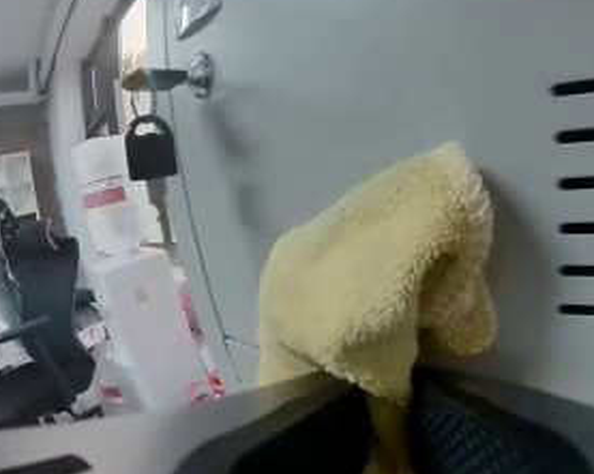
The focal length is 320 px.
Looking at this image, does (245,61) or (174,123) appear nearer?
(245,61)

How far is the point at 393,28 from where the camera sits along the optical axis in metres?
0.075

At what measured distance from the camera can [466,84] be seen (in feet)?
0.214

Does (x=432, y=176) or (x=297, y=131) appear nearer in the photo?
(x=432, y=176)

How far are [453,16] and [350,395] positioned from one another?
108mm

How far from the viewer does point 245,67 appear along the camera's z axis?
0.401 ft

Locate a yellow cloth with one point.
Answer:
(378, 277)

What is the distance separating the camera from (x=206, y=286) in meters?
0.192

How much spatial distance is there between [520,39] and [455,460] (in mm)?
109

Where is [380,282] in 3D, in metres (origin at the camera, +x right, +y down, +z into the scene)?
(0.023, 0.013, 0.090)

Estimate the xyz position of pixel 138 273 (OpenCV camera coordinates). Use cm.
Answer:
(-63.3, 14.6, 130.8)

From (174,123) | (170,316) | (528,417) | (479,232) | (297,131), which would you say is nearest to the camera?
(528,417)

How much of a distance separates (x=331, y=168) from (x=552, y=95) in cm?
6.8

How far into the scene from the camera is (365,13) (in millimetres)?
79

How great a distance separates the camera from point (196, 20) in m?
0.139

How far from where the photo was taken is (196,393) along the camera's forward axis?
4.717ft

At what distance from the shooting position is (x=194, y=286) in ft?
0.673

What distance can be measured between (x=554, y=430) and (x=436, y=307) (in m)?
0.046
